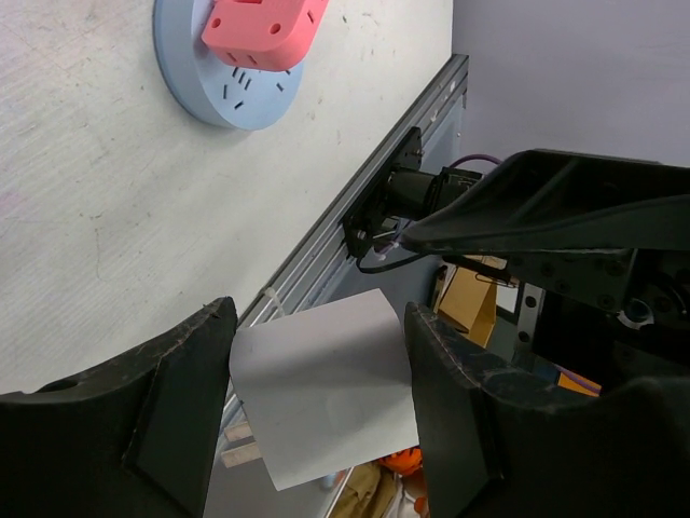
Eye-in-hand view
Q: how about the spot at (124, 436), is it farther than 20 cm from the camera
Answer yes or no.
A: No
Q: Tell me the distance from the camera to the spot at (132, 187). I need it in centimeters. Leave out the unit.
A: 24.2
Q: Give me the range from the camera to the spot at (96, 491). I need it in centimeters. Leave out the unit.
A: 6.9
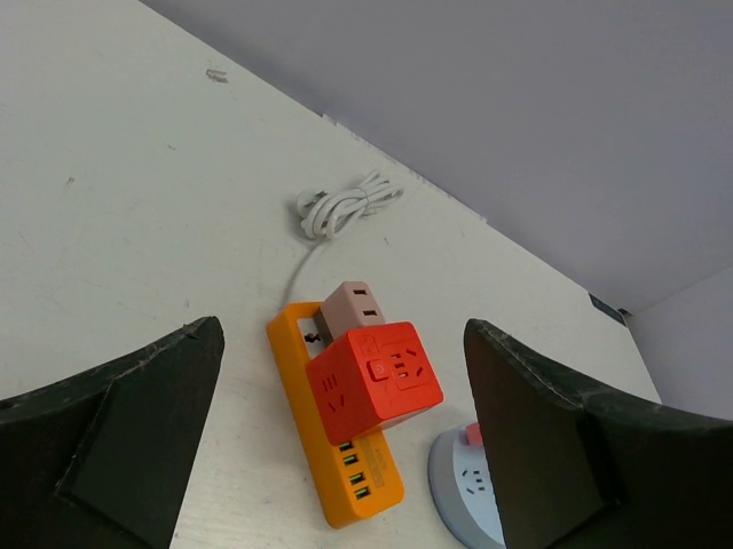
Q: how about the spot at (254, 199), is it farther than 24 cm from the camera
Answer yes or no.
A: Yes
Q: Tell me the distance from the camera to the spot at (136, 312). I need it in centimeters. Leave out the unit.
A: 30.0
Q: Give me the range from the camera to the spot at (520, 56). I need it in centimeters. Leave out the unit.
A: 55.3
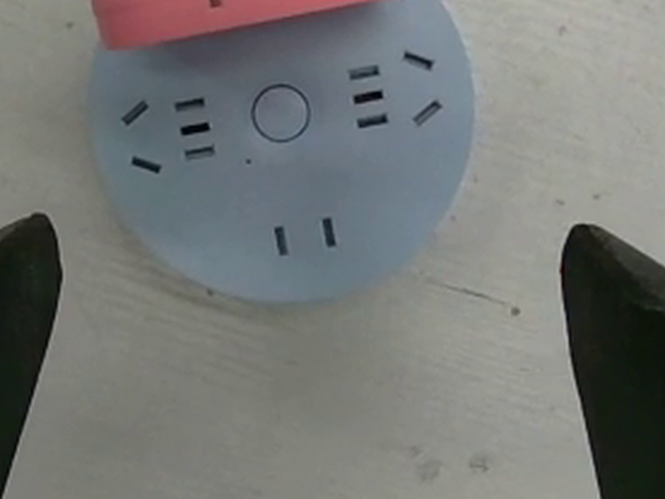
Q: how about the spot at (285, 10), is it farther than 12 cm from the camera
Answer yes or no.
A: Yes
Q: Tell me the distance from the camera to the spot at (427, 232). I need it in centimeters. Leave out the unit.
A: 24.9
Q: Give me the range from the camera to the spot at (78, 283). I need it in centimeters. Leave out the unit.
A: 28.1
